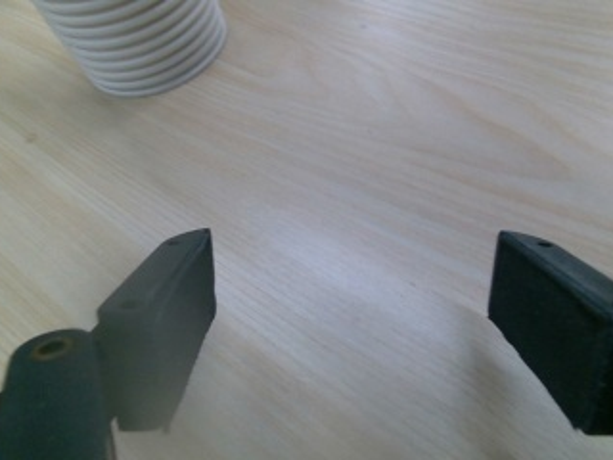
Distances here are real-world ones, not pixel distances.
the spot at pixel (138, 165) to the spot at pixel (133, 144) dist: 1.3 centimeters
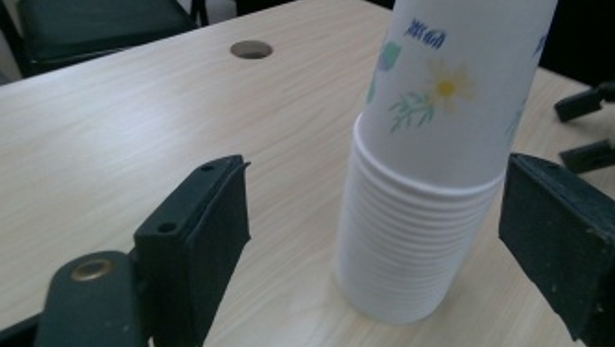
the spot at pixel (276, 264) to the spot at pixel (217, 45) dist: 30.9 centimeters
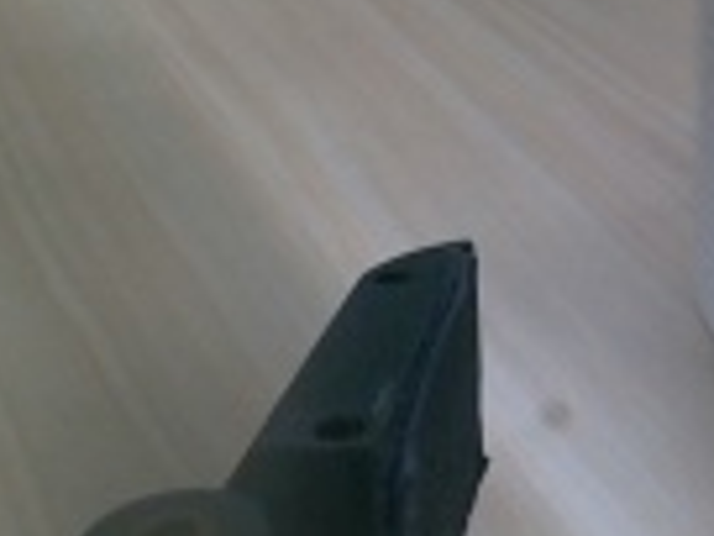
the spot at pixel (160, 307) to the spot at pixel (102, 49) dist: 10.5 centimeters
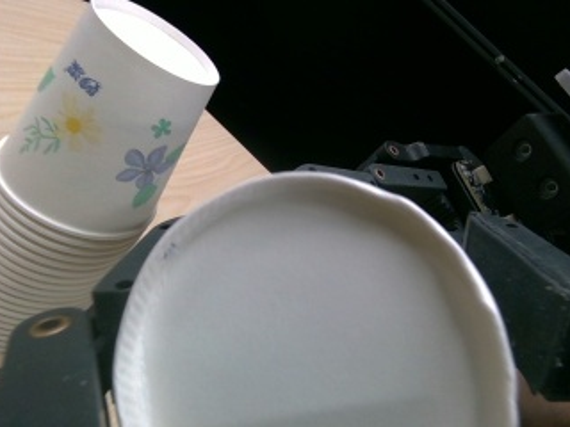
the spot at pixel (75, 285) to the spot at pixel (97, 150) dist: 7.7 centimeters
